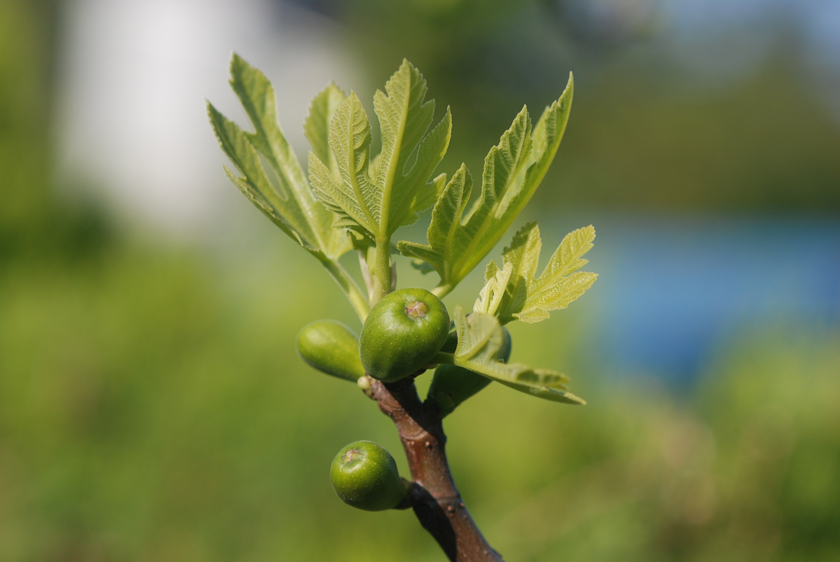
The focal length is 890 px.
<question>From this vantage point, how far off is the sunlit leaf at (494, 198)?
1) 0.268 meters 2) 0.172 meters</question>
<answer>2) 0.172 meters</answer>
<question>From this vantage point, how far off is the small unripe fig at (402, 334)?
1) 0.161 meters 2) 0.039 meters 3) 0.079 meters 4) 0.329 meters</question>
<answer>1) 0.161 meters</answer>
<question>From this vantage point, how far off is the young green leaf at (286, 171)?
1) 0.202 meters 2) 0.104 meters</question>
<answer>1) 0.202 meters</answer>
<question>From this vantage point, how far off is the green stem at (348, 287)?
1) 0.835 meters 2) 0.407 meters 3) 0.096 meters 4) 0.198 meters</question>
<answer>4) 0.198 meters</answer>
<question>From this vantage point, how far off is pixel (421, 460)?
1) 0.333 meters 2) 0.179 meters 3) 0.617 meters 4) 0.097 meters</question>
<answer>2) 0.179 meters</answer>
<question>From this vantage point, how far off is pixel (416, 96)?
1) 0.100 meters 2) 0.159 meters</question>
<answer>2) 0.159 meters</answer>
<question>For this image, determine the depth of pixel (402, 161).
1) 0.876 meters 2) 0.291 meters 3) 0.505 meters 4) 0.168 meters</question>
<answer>4) 0.168 meters</answer>
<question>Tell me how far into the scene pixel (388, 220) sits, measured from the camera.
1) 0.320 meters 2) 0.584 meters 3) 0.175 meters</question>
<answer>3) 0.175 meters</answer>
